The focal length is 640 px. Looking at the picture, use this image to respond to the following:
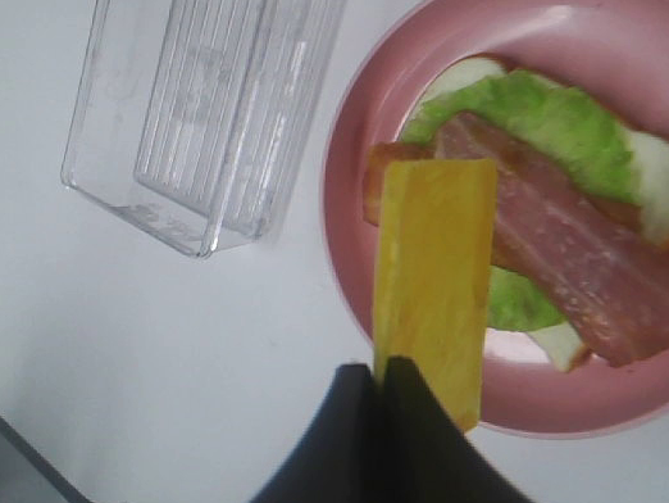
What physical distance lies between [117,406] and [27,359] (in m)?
0.110

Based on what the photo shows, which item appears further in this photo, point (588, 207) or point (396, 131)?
point (396, 131)

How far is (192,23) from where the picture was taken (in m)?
0.422

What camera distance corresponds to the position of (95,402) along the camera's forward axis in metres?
0.493

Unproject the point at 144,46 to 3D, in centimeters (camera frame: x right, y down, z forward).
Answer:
(-12.9, -13.9, 44.3)

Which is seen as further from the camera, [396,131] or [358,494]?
[396,131]

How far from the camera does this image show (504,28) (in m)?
0.300

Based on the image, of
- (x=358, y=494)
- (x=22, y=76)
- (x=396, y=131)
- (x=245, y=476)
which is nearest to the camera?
(x=358, y=494)

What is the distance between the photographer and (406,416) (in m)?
0.094

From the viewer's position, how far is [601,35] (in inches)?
10.96

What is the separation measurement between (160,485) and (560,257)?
330 mm

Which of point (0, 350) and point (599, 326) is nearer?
point (599, 326)

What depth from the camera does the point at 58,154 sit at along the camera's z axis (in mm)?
504

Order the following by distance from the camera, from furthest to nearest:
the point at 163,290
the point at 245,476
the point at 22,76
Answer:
the point at 22,76 > the point at 163,290 > the point at 245,476

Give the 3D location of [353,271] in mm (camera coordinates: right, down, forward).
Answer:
(10, 10, 337)

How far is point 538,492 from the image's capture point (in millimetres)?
310

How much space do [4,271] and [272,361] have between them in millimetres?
283

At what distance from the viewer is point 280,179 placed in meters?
0.389

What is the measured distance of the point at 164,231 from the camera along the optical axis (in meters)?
0.379

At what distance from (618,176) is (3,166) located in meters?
0.484

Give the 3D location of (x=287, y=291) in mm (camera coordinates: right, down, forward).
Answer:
(-28, 24, 390)

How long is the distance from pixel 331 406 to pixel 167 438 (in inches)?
15.20

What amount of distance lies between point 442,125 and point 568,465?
6.69 inches
